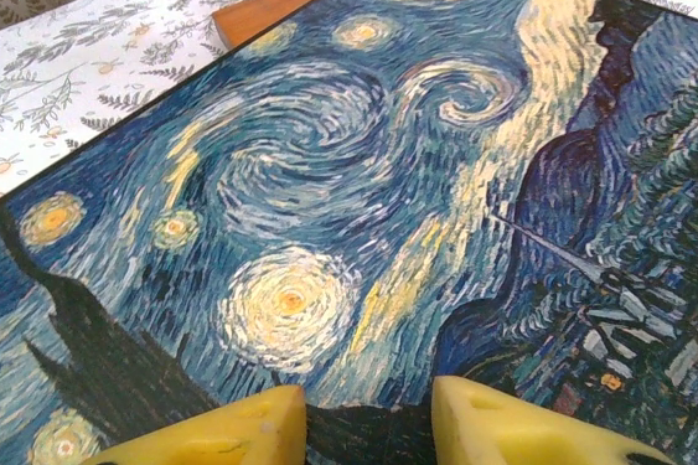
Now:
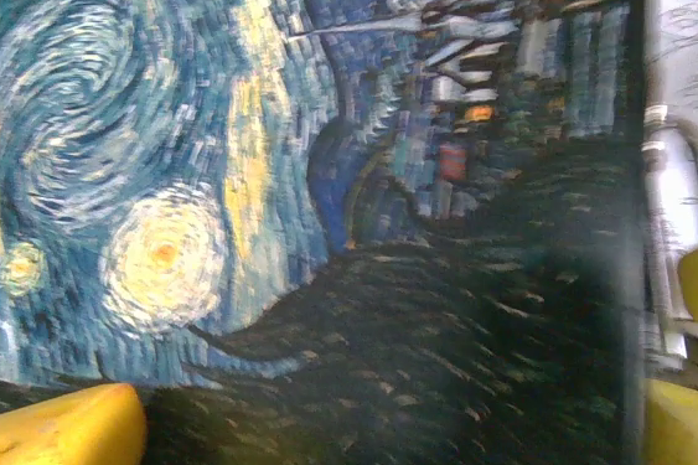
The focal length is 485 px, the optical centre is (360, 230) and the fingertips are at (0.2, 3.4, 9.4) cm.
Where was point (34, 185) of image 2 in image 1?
[227, 176]
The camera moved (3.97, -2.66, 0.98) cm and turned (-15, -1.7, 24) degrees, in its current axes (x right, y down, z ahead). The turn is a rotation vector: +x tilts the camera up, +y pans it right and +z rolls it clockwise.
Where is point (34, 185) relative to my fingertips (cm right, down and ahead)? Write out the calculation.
Same point in image 1: (227, 176)
Lens distortion: small
With the camera's turn undone = (227, 176) rotated by (15, 1.7, -24) degrees = (198, 106)
Disparity in x = 198 - 34 = 164 px
Pixels from centre = 198 - 360 = -162 px
Depth = (focal length · move right - pixels from centre · move ahead) / disparity = (485 · 3.97 - (-162) · 0.98) / 164 = (1925.45 - (-158.76)) / 164 = 2084.21 / 164 = 12.7 cm
Right of the camera ≈ -8.7 cm
Down from the camera ≈ -1.2 cm
From the fingertips = (right, down, depth) - fingertips = (-8.7, -1.2, 12.7) - (0.2, 3.4, 9.4) = (-8.9, -4.6, 3.3) cm
Would closing now pinch that exact spot? no
